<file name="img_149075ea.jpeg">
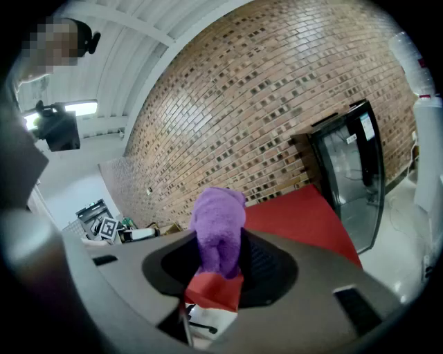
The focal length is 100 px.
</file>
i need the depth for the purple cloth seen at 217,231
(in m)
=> 0.08
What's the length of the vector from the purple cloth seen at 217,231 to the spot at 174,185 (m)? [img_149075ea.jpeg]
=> 1.44
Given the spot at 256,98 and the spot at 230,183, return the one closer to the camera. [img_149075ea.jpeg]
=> spot at 256,98
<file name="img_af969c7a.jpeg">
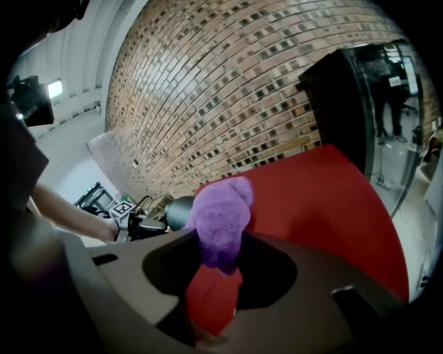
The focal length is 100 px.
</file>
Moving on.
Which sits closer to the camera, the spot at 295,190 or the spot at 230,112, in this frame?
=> spot at 295,190
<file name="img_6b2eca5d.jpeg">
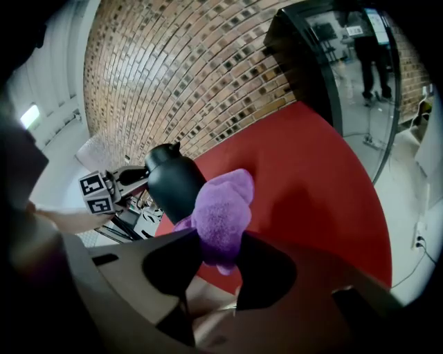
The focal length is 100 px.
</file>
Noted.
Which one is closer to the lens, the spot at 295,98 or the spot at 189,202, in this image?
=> spot at 189,202
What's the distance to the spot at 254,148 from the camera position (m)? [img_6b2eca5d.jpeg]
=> 0.35
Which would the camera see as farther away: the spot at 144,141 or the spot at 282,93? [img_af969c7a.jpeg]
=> spot at 144,141
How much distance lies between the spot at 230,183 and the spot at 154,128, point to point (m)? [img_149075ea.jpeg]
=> 1.23
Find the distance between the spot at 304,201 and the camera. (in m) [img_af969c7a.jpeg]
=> 0.23
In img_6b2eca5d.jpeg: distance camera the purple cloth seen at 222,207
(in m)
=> 0.09
